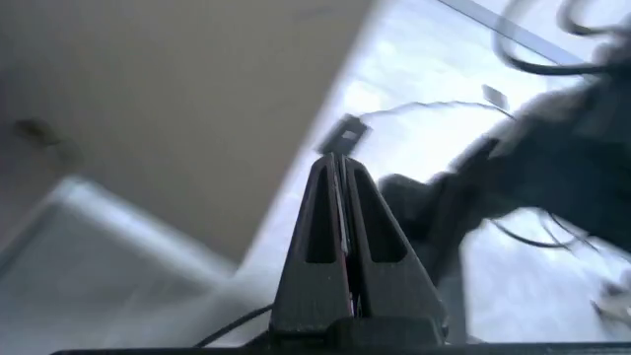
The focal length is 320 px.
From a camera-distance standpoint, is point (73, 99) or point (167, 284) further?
point (167, 284)

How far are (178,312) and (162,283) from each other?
2.86 inches

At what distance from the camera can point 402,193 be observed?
43.6cm

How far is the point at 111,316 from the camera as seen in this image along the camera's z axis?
0.628 metres

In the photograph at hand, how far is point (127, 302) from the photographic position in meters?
0.649

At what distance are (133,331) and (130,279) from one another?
0.346 feet

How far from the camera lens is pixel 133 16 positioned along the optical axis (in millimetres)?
341

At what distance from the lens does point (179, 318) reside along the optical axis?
0.673m

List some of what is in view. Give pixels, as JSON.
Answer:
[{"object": "beige panel", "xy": [177, 89]}]

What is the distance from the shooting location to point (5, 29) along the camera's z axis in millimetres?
369

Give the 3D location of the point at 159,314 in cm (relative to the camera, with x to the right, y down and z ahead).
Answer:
(-32.8, 28.0, 66.1)

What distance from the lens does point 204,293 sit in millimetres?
719

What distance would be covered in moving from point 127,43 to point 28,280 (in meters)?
0.518

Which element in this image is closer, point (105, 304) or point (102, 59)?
point (102, 59)

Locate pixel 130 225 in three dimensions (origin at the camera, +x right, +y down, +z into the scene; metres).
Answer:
(-0.421, 0.102, 0.718)

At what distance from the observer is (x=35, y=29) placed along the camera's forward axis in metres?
0.376

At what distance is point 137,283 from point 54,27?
0.508m
